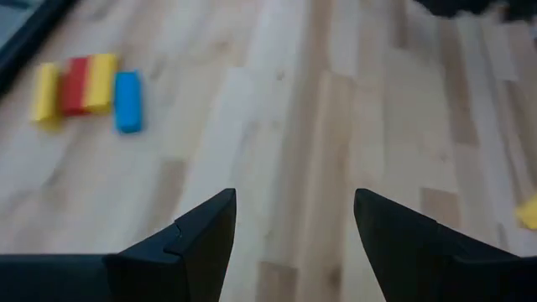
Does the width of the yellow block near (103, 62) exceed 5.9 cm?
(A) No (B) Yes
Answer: A
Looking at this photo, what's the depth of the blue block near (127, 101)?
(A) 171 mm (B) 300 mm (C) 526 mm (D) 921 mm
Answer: B
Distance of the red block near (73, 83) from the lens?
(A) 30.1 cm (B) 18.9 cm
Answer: A
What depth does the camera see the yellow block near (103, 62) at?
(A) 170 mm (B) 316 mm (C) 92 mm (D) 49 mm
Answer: B
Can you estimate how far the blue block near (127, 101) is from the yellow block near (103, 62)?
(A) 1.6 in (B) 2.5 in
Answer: B
